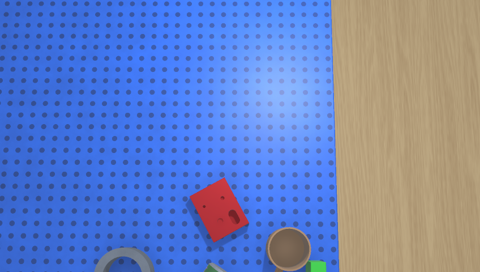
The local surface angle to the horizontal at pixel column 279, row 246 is 0°.
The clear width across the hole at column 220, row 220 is 1.1cm.
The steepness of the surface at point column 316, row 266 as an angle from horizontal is 0°.
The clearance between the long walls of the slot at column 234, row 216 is 1.6cm.
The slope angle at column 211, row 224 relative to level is 0°.
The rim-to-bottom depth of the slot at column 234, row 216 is 1.6cm.
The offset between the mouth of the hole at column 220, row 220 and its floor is 0.3cm.
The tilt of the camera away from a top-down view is 11°.
